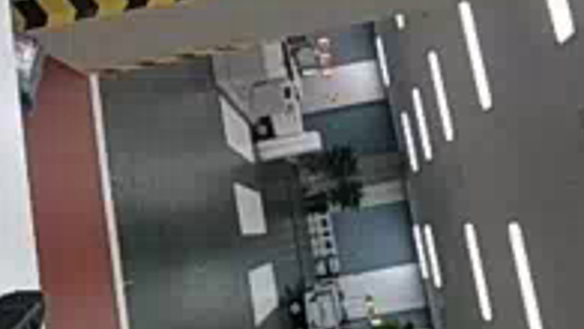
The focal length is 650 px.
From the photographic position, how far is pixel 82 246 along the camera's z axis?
2927mm

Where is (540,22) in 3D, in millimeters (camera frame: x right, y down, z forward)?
(1762, -1010, 4527)

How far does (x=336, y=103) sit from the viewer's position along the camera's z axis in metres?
10.142

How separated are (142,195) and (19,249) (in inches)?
130.64

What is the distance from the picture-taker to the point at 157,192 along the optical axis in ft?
13.674

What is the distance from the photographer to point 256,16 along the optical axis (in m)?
2.620

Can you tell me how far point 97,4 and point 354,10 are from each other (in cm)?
108.0

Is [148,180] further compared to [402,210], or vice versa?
[402,210]

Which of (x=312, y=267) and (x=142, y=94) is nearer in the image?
(x=142, y=94)

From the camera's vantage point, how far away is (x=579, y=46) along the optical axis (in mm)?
3945

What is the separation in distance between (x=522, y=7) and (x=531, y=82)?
58.4 centimetres

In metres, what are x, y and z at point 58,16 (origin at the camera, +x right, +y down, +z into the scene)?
(-0.842, -0.536, 2.321)

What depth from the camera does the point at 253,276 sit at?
6948mm

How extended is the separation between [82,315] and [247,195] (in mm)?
4811

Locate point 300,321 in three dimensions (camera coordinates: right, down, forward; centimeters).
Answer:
(13.0, 224.2, 946.8)

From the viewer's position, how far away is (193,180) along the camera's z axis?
5.118 m

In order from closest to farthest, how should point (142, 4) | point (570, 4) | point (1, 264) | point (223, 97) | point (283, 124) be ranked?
1. point (1, 264)
2. point (142, 4)
3. point (570, 4)
4. point (223, 97)
5. point (283, 124)

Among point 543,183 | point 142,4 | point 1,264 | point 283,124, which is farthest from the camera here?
point 283,124

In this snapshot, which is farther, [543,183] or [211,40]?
[543,183]

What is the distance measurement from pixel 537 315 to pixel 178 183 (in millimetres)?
3572

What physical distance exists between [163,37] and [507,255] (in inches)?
203.59

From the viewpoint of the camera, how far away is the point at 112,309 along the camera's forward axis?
3153 mm

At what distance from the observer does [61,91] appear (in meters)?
2.949
